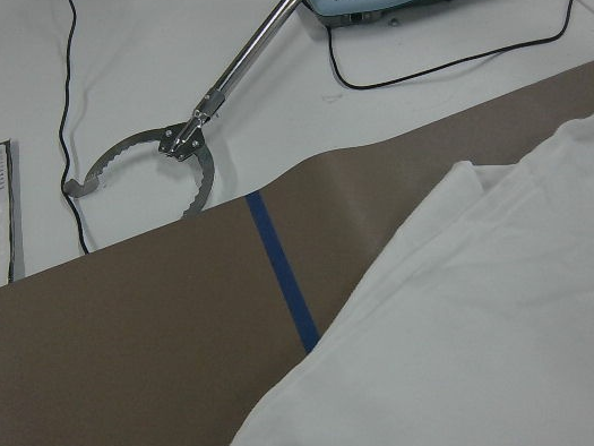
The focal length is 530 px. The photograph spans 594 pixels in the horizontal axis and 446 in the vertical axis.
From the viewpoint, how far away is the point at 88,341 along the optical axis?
0.31 metres

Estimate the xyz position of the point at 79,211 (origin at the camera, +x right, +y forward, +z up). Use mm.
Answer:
(-213, 513, 12)

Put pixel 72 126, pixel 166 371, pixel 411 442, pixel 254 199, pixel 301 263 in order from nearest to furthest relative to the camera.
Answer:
pixel 411 442 < pixel 166 371 < pixel 301 263 < pixel 254 199 < pixel 72 126

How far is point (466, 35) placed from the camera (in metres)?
0.57

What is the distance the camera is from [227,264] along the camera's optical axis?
0.33 metres

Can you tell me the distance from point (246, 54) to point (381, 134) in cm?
17.0

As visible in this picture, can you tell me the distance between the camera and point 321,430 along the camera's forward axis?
25.8 cm

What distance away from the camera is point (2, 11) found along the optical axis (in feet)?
2.52

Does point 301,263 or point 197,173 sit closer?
point 301,263

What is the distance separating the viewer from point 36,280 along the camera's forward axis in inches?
13.48

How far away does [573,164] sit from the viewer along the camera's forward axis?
32.5 centimetres

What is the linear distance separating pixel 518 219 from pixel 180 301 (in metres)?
0.20

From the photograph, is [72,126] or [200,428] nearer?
[200,428]

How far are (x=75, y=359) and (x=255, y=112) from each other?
1.086ft

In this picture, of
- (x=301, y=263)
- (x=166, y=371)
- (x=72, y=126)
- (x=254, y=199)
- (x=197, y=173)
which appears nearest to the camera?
(x=166, y=371)

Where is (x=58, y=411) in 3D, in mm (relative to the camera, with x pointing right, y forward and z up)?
(-133, 287, -105)

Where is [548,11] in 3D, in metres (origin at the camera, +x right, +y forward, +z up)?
(0.270, 0.577, 0.227)

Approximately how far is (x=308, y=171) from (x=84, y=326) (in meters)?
0.17

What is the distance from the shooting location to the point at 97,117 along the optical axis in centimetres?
59.5

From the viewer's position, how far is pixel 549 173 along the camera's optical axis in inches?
12.70

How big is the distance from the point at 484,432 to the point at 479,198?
0.449 ft

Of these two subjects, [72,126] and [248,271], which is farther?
[72,126]

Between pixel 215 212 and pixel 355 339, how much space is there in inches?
5.13
